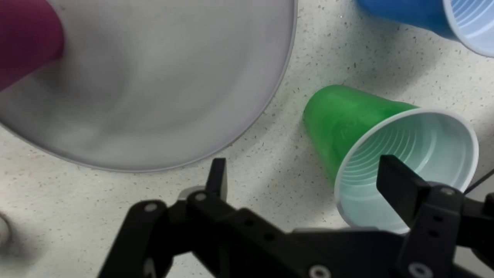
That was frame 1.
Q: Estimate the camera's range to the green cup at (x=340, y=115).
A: About 20.1 cm.
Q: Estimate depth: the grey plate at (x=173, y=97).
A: About 24.9 cm.
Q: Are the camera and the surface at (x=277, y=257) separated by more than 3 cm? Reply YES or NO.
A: YES.
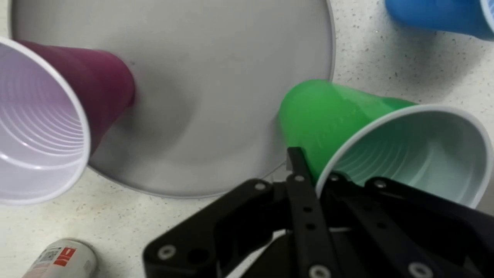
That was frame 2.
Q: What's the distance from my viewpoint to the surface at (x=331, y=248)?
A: About 7.8 cm.
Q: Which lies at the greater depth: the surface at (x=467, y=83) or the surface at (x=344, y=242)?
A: The surface at (x=467, y=83).
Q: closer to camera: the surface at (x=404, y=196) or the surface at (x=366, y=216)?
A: The surface at (x=366, y=216).
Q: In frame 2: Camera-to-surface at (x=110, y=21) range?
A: About 23.4 cm.
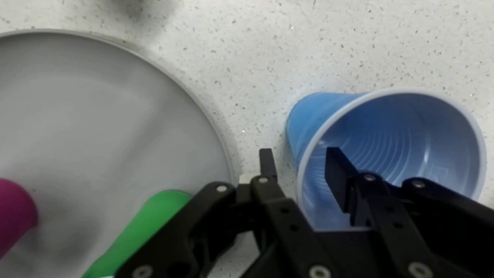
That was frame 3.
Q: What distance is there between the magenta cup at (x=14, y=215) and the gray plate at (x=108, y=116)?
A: About 10.9 cm.
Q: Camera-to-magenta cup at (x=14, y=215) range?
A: About 22.7 cm.
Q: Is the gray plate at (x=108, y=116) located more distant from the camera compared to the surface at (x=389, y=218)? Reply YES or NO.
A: YES.
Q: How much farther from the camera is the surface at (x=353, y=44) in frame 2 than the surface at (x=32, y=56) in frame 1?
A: 8.1 cm.
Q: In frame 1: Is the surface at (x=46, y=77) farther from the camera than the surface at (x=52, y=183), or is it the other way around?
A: The surface at (x=52, y=183).
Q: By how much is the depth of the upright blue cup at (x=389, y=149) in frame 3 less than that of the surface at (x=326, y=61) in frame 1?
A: 6.7 cm.
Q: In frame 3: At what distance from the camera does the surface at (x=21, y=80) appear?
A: About 21.9 cm.
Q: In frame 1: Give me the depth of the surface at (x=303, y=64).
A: About 25.6 cm.
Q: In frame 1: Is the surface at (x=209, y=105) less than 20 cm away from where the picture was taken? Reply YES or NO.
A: NO.
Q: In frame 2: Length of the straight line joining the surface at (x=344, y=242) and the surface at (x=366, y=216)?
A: About 1.1 cm.
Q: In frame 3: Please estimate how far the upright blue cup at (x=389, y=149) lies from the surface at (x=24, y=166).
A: About 29.1 cm.
